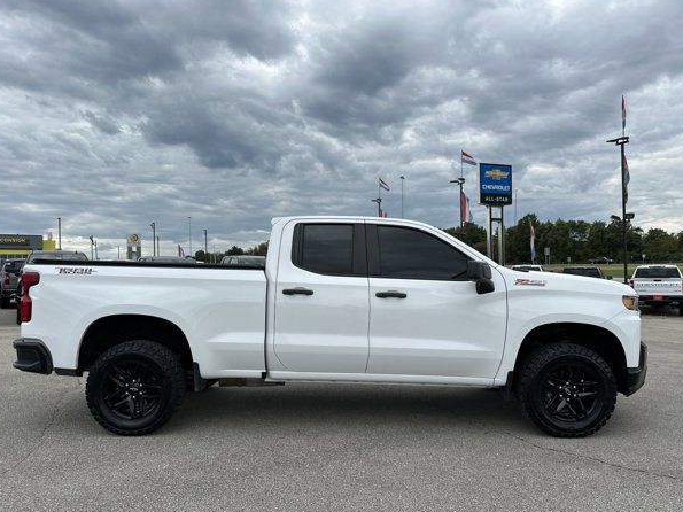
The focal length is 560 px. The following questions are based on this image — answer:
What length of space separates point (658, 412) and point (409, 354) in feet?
9.43

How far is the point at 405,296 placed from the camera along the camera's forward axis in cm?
476

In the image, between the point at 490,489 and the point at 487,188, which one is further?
the point at 487,188

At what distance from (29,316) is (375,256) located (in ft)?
10.1

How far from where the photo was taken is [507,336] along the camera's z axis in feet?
15.7

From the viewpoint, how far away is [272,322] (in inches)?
188

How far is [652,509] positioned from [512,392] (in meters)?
1.74

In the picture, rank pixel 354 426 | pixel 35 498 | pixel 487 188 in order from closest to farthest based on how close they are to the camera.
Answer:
pixel 35 498, pixel 354 426, pixel 487 188

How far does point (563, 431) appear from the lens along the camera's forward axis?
477 cm

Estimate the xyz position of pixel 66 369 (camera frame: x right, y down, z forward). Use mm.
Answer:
(-2422, 995, 4871)

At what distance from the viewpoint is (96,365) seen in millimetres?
4780

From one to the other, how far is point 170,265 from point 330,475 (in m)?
2.26

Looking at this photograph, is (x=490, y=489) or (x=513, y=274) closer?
(x=490, y=489)

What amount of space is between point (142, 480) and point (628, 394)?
4128 mm

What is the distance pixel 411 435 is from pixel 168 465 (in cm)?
204

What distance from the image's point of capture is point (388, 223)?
16.6 ft

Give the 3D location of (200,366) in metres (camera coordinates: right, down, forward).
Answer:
(-1.22, 0.96, 4.81)

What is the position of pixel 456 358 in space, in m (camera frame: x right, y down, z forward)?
(0.98, 0.88, 4.76)

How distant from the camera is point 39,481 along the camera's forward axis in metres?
3.81

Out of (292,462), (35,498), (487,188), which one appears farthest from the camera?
(487,188)

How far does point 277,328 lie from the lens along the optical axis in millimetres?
4775

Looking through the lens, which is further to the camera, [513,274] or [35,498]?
[513,274]

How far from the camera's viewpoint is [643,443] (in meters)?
4.68
